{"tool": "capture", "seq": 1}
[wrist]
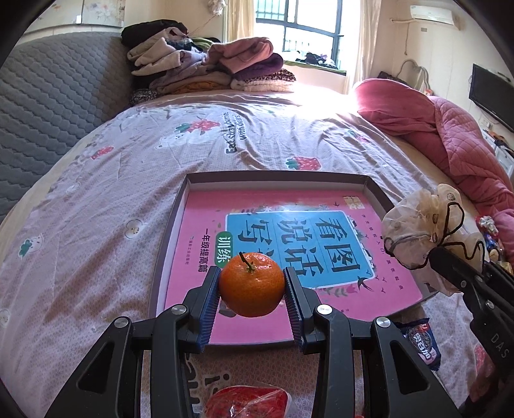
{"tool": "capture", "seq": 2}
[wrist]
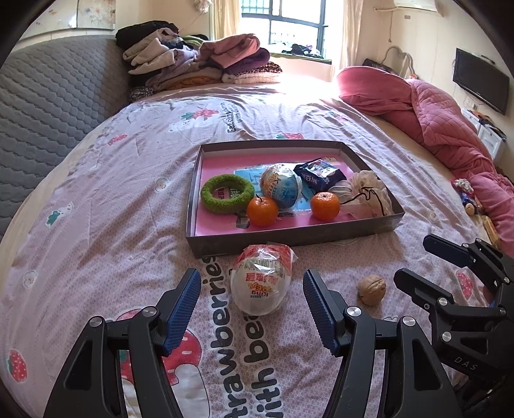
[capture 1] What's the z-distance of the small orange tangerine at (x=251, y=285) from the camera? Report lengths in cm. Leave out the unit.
9.8

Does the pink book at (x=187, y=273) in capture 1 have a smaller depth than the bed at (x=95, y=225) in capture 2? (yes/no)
Yes.

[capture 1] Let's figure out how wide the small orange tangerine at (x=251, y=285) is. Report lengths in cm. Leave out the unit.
3.7

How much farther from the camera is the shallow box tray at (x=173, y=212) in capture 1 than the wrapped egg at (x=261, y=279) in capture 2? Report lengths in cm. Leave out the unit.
6.7

